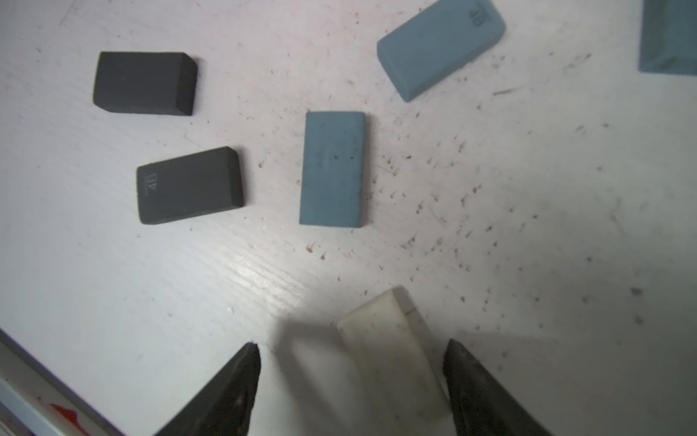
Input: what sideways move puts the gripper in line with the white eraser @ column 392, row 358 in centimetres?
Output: Close to 1.6 centimetres to the right.
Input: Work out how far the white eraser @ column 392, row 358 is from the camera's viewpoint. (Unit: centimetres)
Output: 9.5 centimetres from the camera.
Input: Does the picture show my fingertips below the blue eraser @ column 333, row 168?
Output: Yes.
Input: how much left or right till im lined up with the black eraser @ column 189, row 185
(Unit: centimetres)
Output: It comes to 7.0 centimetres to the left.
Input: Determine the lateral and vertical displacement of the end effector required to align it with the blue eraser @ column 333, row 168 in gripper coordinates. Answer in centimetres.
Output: It's 0.7 centimetres to the left and 6.0 centimetres up.
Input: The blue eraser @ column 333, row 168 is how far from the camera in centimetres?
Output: Its depth is about 9.8 centimetres.
